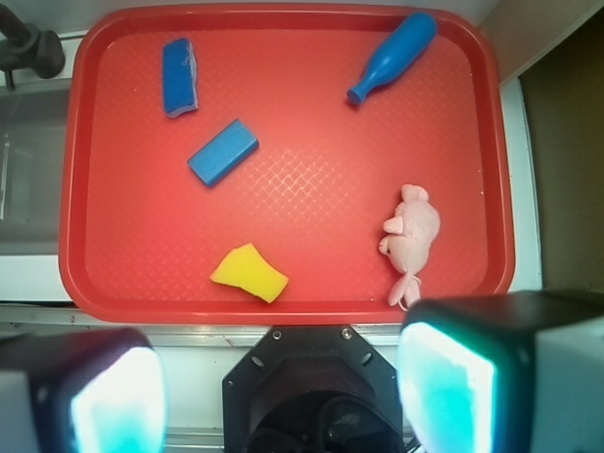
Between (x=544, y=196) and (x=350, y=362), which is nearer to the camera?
(x=350, y=362)

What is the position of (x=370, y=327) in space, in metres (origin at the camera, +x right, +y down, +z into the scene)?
(0.061, 0.090, 0.287)

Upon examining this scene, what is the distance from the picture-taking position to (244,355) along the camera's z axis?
278 mm

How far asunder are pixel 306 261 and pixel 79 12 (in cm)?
33.9

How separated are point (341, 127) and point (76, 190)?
0.250 meters

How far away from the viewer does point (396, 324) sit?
28.9cm

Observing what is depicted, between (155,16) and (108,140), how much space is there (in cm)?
13.0

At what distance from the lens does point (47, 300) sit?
27.3cm

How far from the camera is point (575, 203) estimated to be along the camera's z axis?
0.925ft

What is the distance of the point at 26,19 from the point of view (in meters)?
0.289

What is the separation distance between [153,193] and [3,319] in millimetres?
190

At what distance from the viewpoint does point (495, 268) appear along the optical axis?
29.9cm

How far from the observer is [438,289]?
11.71 inches

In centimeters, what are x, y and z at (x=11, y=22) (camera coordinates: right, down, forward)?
(-26.4, -18.8, 24.8)

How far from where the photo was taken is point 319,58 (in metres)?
0.313

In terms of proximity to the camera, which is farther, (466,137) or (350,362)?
(466,137)

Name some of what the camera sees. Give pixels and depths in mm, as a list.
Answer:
- blue sponge [178, 78]: 288 mm
